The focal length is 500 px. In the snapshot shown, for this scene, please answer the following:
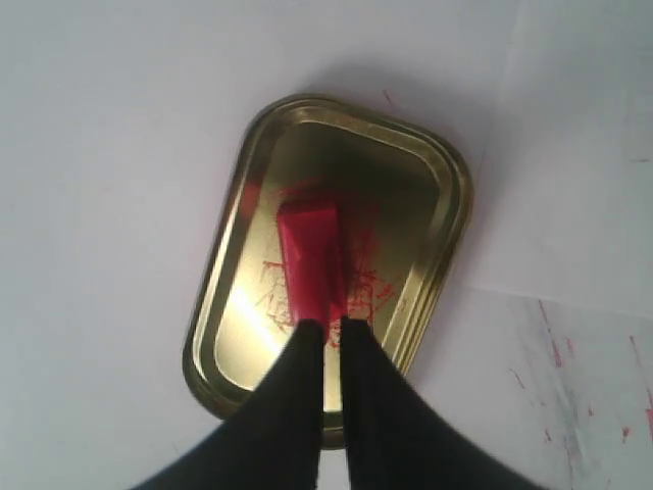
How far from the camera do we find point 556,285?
197mm

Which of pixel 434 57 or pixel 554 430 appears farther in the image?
pixel 554 430

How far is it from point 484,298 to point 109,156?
0.153 m

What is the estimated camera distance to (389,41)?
17.7 centimetres

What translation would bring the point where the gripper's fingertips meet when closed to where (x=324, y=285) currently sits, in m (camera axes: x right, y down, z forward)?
(-0.002, -0.011, 0.046)

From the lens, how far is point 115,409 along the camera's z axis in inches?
8.33

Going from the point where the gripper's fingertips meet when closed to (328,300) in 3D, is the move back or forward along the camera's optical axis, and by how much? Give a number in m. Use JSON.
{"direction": "forward", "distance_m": 0.049}

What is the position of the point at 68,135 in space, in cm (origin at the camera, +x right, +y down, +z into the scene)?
(-9.4, -3.2, 18.6)

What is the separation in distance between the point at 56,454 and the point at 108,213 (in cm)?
11.0

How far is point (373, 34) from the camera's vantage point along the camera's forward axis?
0.177 m

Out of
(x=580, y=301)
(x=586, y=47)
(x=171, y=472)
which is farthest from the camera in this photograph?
(x=580, y=301)

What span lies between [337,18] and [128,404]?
0.569 ft

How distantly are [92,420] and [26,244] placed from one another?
0.078 metres

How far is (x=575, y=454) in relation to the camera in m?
0.215

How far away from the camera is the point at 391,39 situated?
0.582ft

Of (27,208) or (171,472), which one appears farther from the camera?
(27,208)

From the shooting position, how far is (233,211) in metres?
0.188

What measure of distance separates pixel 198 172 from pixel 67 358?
95 millimetres

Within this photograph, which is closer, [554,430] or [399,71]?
[399,71]

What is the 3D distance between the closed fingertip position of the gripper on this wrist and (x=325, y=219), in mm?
64

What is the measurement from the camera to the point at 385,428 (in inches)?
3.33

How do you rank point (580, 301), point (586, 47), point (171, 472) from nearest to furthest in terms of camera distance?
point (171, 472) → point (586, 47) → point (580, 301)

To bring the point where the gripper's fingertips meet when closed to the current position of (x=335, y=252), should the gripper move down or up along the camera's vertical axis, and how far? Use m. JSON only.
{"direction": "up", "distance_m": 0.021}

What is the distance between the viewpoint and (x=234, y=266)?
0.194 metres

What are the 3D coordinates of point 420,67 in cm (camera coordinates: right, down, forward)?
(3.4, -5.5, 17.9)

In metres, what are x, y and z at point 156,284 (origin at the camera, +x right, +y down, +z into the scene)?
(-0.066, 0.024, 0.199)

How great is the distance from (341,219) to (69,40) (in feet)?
0.378
